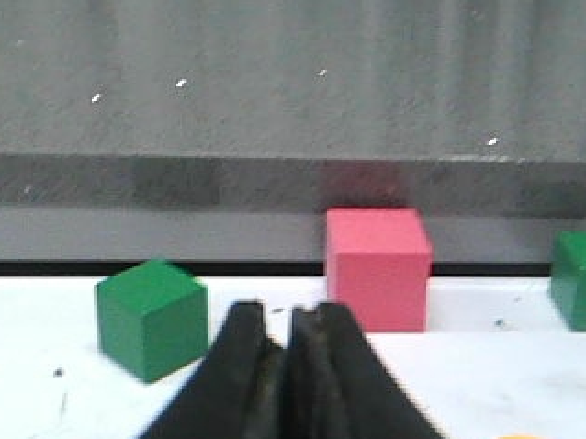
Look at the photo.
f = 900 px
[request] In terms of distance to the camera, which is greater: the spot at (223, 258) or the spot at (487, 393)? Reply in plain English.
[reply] The spot at (223, 258) is the farther one.
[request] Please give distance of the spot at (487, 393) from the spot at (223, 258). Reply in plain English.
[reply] About 21.1 cm apart.
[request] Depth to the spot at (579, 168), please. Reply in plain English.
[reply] It's about 61.1 cm away.
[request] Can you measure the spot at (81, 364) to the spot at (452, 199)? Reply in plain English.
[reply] Roughly 26.7 cm in a straight line.
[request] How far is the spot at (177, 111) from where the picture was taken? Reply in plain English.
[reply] It's about 67.7 cm away.
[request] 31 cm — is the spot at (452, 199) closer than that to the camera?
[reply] No
